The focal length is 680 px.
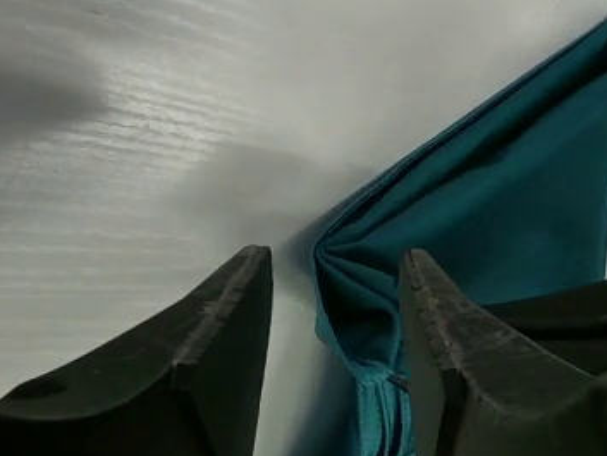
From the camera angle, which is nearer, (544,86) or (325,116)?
(325,116)

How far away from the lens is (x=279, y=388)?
272 mm

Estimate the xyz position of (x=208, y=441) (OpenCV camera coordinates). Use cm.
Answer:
(-1.3, 2.9, 9.6)

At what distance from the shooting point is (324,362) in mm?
281

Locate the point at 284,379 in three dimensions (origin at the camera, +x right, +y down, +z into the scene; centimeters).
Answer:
(-0.7, 5.9, 27.0)

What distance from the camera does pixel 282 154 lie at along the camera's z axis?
0.663 ft

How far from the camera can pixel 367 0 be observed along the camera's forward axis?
0.188 m

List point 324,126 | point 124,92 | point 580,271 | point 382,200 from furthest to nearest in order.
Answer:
1. point 580,271
2. point 382,200
3. point 324,126
4. point 124,92

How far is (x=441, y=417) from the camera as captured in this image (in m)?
0.085

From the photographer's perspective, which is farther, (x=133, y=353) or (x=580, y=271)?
(x=580, y=271)

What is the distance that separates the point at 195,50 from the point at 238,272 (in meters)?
0.066

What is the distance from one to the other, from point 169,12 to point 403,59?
84mm

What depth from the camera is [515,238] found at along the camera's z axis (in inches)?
11.93

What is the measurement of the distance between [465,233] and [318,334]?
0.245ft

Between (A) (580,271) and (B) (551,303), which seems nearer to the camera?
(B) (551,303)

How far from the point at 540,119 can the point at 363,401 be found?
0.138 metres

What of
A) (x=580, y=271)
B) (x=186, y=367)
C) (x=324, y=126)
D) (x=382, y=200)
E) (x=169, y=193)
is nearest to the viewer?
(x=186, y=367)

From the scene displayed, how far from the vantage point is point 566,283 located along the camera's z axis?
0.353m

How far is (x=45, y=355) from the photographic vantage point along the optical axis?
19.1 centimetres

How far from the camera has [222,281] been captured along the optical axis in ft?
0.401

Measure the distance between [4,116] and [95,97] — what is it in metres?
0.020

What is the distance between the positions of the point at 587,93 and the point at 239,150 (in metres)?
0.161

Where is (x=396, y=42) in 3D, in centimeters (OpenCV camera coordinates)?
(2.9, -5.8, 20.4)
